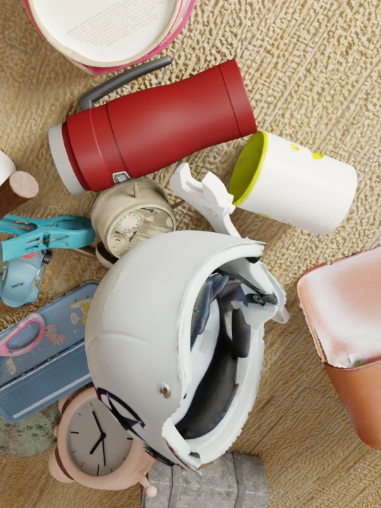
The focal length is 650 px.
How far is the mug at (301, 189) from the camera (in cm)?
68.2
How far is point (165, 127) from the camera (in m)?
0.620
